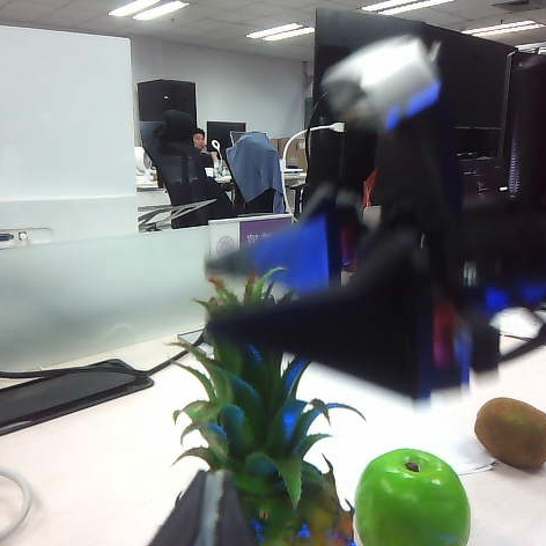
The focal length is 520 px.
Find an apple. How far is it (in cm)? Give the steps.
Position in the image: (410, 499)
Edge pixels: (355, 496), (467, 496)
Size in pixels = 467 - 355 = 112 px
True size ≈ 7.4 cm
Distance = focal length · true size / size in pixels = 520 · 7.4 / 112 = 34.4 cm
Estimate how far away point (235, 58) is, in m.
5.77
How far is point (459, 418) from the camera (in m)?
0.56
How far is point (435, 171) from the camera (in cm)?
21.4
